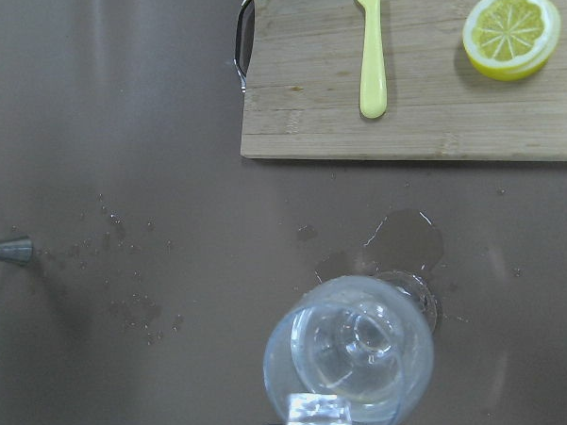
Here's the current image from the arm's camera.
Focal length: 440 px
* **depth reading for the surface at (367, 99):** 36.4 centimeters
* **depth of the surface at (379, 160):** 38.1 centimeters
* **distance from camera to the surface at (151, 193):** 47.5 centimeters
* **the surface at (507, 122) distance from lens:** 32.9 centimeters
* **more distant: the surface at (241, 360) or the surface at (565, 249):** the surface at (241, 360)
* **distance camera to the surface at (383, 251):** 37.4 centimeters
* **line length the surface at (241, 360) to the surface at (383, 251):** 17.4 centimeters
